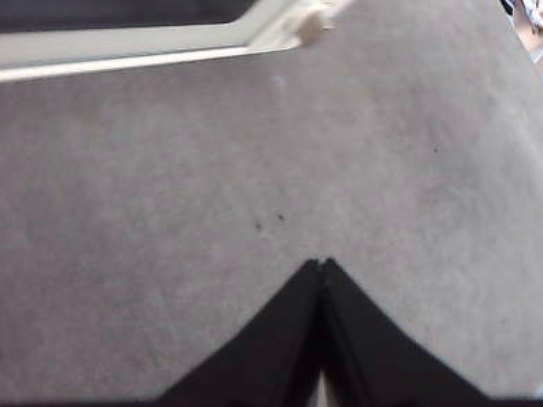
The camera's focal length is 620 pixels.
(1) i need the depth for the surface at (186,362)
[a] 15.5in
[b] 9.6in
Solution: a
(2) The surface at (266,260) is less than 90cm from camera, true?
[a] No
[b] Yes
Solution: b
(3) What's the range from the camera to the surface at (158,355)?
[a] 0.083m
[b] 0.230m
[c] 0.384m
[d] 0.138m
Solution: c
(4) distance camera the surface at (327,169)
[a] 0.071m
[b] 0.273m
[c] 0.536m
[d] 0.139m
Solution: c
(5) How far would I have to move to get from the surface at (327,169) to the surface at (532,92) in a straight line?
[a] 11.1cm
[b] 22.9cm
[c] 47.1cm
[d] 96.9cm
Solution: c
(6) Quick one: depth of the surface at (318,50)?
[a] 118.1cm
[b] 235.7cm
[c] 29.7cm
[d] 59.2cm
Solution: d
